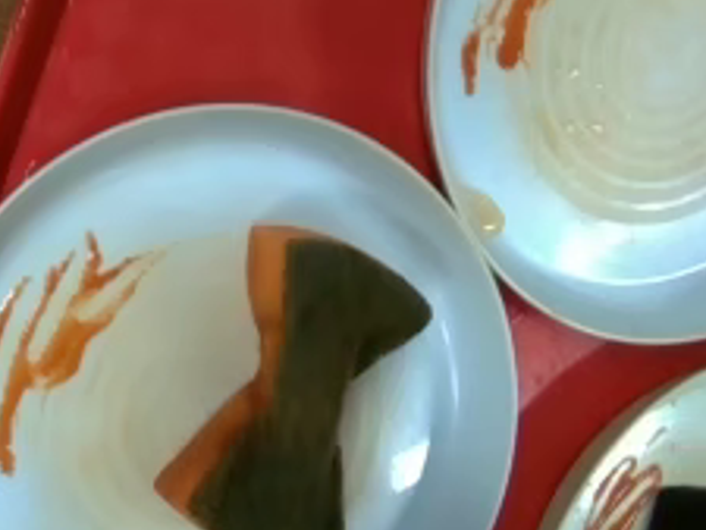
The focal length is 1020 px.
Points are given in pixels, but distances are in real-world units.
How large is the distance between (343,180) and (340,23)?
1.87 inches

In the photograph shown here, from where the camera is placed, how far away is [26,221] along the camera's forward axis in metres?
0.28

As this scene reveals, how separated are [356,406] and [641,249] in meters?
0.11

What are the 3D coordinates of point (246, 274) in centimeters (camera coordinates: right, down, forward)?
(-3.2, 0.3, 30.6)

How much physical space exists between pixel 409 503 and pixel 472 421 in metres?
0.03

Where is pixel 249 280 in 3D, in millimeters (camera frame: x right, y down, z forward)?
(-32, 5, 306)

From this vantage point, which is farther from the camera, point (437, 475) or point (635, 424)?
point (635, 424)

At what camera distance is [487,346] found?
0.33m

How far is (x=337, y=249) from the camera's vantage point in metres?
0.30

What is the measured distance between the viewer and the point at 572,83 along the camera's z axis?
1.122ft

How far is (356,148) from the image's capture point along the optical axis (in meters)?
0.30

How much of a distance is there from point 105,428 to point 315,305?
0.07 metres

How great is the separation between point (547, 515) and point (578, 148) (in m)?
0.12

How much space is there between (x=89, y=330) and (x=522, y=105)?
15.1 cm

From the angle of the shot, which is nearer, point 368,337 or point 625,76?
point 368,337

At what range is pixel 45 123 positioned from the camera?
0.28 m

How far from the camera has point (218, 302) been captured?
0.30 m

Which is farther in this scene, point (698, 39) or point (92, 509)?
point (698, 39)

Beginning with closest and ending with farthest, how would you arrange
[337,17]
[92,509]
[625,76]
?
1. [92,509]
2. [337,17]
3. [625,76]

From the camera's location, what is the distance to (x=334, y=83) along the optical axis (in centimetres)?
31.5

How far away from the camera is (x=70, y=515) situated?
286mm

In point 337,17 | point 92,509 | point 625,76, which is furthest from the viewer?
point 625,76

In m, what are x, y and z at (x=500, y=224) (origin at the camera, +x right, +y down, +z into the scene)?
(0.043, -0.012, 0.333)
